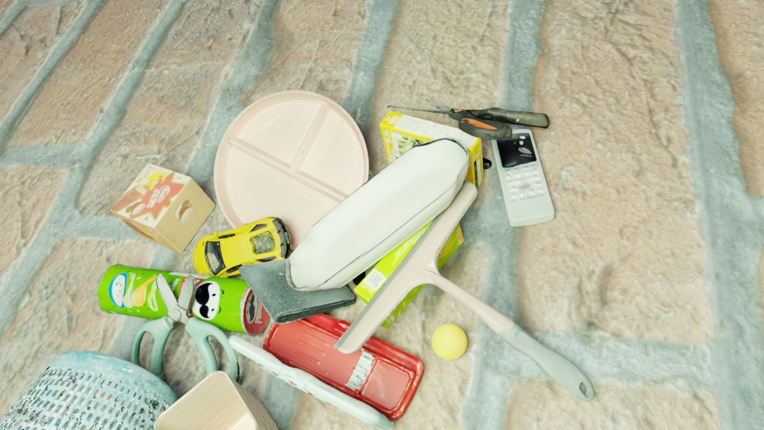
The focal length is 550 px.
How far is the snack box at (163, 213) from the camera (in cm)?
82.2
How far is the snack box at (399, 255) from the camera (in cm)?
66.5
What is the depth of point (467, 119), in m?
0.735
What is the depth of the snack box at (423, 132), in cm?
74.8
